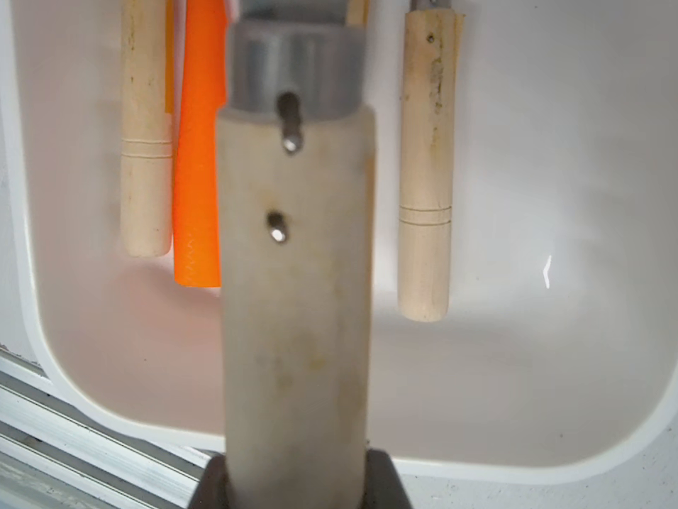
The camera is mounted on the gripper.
### please estimate depth for pixel column 247, row 358
(in cm) Tell me briefly.
Estimated at 6.2 centimetres.

### Find the depth of pixel column 480, row 466. (in cm) Tell me briefly.
19.8 centimetres.

### Where along the depth axis is pixel column 158, row 342, counting from the camera? (in cm) Tell me briefly.
Approximately 21.6 centimetres.

### What distance is there between pixel column 76, row 468 and pixel column 618, row 296? (in cm) Tell me briefly.
Roughly 28.8 centimetres.

### Range to pixel column 76, row 468? (in cm) Tell me briefly.
The depth is 27.1 centimetres.

